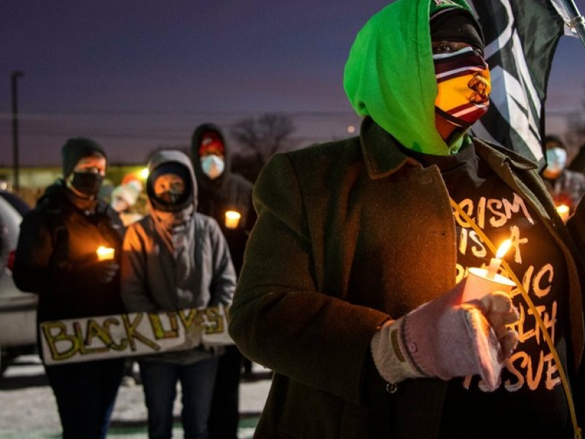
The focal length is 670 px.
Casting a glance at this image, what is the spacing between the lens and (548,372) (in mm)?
1662

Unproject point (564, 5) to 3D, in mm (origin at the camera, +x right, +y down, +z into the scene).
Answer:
(958, -754, 2356)

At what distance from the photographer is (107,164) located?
4499 millimetres

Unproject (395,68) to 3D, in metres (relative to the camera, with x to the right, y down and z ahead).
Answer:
(0.25, -0.36, 1.60)

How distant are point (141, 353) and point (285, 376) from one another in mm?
2297

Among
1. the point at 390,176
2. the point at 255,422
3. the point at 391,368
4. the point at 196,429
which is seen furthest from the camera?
the point at 255,422

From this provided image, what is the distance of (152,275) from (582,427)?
280cm

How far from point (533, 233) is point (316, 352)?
2.30 ft

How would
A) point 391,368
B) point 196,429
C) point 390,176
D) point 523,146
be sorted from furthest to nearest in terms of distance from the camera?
point 196,429 → point 523,146 → point 390,176 → point 391,368

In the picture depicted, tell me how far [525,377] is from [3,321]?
607cm

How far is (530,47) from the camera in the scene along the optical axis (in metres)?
2.62

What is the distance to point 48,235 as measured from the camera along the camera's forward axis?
3.91m

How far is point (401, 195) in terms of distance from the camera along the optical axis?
1574 mm

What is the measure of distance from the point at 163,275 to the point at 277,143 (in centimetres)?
5548

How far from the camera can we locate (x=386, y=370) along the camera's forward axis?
133 cm

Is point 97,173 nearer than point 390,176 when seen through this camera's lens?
No

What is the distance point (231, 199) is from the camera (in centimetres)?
512

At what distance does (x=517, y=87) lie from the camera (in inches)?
102

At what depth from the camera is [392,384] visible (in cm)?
140

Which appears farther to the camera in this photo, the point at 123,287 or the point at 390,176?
the point at 123,287

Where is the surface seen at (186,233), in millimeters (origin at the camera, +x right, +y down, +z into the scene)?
(-662, 87, 4150)

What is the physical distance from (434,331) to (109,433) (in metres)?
4.72
